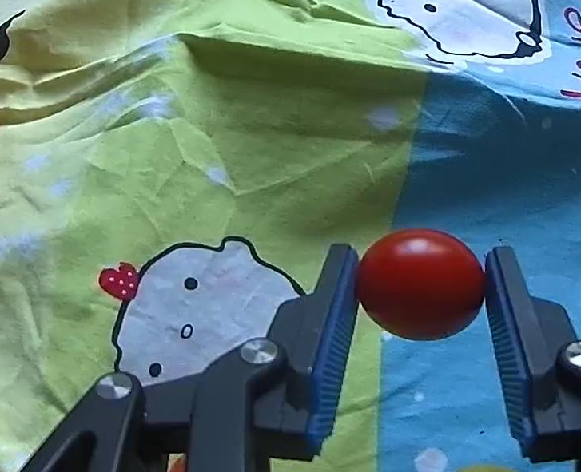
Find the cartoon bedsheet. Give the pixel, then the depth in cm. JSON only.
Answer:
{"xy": [123, 111], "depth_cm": 17.1}

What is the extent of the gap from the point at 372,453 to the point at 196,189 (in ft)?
0.356

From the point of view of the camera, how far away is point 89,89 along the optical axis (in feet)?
0.611

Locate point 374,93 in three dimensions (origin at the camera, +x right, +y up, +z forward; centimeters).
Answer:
(3.2, 5.6, 18.4)

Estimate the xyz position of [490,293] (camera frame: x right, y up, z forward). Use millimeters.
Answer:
(44, -14, 105)

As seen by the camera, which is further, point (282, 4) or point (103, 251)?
point (282, 4)

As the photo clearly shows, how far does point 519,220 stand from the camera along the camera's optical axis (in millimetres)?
193

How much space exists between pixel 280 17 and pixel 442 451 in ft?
0.625

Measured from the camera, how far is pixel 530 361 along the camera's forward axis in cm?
7.5

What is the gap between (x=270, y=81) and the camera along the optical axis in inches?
7.16

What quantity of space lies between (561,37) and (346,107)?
0.495 ft

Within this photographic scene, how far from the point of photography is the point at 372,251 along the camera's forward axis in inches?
4.57

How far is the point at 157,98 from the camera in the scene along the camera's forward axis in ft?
0.551

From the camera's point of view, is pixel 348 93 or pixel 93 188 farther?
pixel 348 93

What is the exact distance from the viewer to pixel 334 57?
0.180 metres

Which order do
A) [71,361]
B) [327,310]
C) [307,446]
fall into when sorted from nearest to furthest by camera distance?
[307,446] → [327,310] → [71,361]

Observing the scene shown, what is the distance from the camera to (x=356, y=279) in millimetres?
116

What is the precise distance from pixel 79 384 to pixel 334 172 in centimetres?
11.9
